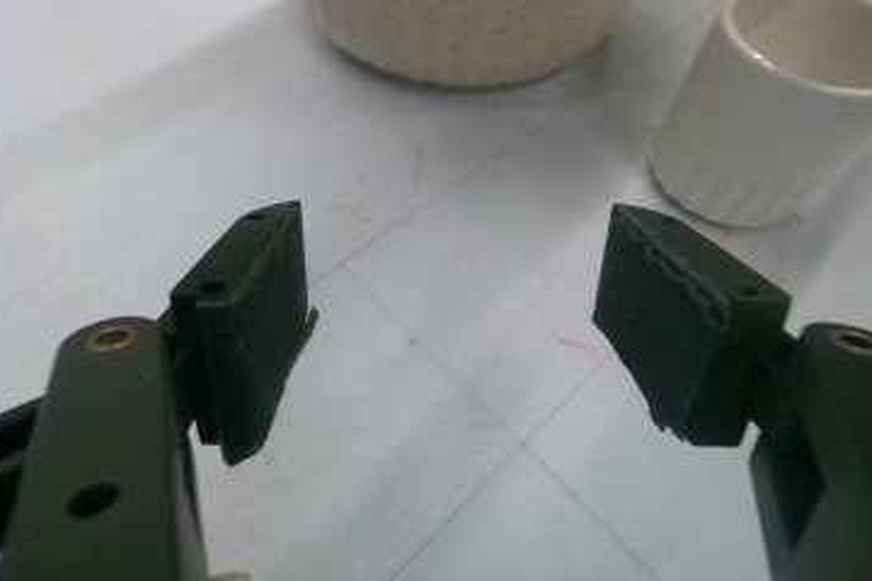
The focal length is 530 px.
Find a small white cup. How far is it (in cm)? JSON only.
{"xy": [790, 88], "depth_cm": 15.8}
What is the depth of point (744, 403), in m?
0.07
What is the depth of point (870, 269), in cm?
20.4
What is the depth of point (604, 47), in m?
0.28
